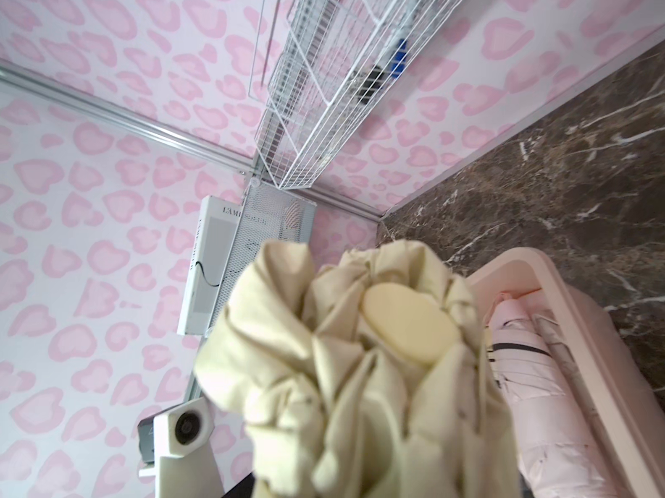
Input: Can you tell me which is farther away, the storage box at <565, 301> or the point at <65, 47>?
Output: The point at <65, 47>.
Input: As seen in the photo, which lies farther from the camera: the point at <536, 421> or the point at <215, 96>?
Output: The point at <215, 96>.
Input: Can you see whether the point at <493, 35> or the point at <186, 308> is farther from the camera?
Output: The point at <186, 308>.
Input: I need to know which of the point at <620, 458> and the point at <572, 51> is farther from the camera.
Output: The point at <572, 51>.
Input: In three-dimensional space, how far apart are the point at <186, 308> and the point at <65, 47>?
Output: Around 51.3 cm.
Input: Checking: how far is the storage box at <565, 301> from the point at <215, 96>?
Output: Around 67.2 cm.
Input: how far apart the point at <620, 458> and the point at <493, 35>
Output: Around 45.9 cm.
